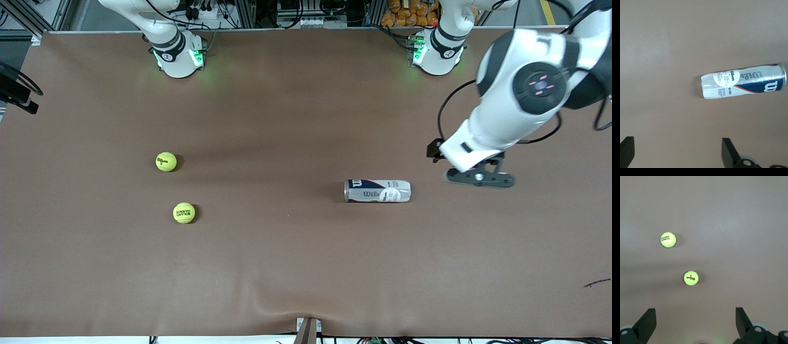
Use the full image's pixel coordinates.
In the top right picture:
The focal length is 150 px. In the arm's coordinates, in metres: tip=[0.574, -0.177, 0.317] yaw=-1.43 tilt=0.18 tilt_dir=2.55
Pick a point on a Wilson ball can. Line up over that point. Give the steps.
Wilson ball can: at (743, 81)
Going straight down, the gripper lands at: (696, 86)
Error right in the picture ≈ 0.128 m
Error up in the picture ≈ 0.028 m
Picture right, in the arm's axes = (cos(yaw), sin(yaw)) = (cos(-1.43), sin(-1.43)) = (0.140, -0.990)
Picture up, in the arm's axes = (-sin(yaw), cos(yaw)) = (0.990, 0.140)
Move = error right · picture right + error up · picture up = 0.128 · (0.140, -0.990) + 0.028 · (0.990, 0.140) = (0.046, -0.123) m
Goal = tip + move = (0.574, -0.177) + (0.046, -0.123) = (0.620, -0.300) m
Length of the move = √(0.046² + (-0.123)²) = 0.131 m
Lined up before moving (within 0.02 m)? 0.131 ≥ 0.02, so no
